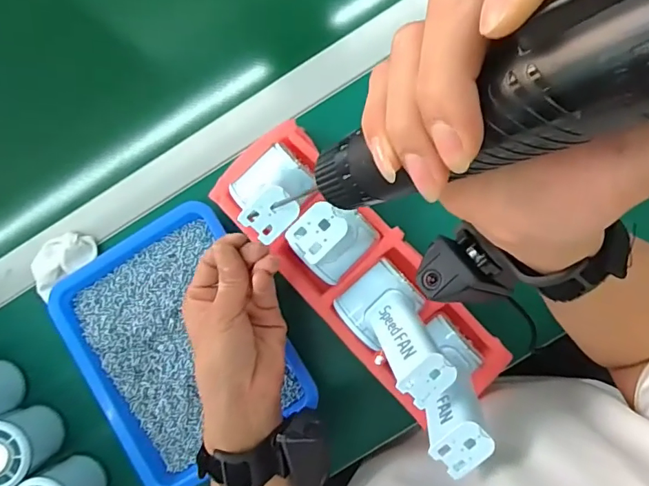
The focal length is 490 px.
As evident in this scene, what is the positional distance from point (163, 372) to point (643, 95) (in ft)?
1.443

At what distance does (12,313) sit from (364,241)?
0.347 meters

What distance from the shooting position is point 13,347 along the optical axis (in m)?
0.499

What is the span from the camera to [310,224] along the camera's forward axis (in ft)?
0.953

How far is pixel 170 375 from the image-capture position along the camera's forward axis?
18.01 inches

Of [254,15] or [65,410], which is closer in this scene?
[65,410]

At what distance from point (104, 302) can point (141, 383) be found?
0.262 feet

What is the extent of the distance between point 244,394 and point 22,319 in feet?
0.867

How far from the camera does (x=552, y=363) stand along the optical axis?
425mm

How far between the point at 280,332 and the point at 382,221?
0.401ft

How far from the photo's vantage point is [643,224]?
1.407 ft

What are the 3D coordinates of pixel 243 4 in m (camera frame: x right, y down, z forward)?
(-0.221, -0.660, 1.356)

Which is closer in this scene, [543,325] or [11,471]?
[543,325]

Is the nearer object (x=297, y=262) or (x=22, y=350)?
(x=297, y=262)

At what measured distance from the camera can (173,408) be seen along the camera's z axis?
0.459 meters

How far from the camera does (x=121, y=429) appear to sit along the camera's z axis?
0.455 meters

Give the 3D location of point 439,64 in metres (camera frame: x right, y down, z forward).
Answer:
(0.033, -0.052, 0.139)

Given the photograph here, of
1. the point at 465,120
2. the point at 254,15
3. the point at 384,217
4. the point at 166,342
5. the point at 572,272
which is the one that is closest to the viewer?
the point at 465,120

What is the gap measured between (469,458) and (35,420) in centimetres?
40.3

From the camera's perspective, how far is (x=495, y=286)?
254 mm

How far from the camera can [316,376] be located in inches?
18.16

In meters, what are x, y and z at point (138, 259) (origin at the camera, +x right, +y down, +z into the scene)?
(-0.166, 0.015, 0.459)

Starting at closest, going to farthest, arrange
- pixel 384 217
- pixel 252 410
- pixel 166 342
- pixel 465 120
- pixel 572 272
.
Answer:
1. pixel 465 120
2. pixel 572 272
3. pixel 252 410
4. pixel 384 217
5. pixel 166 342
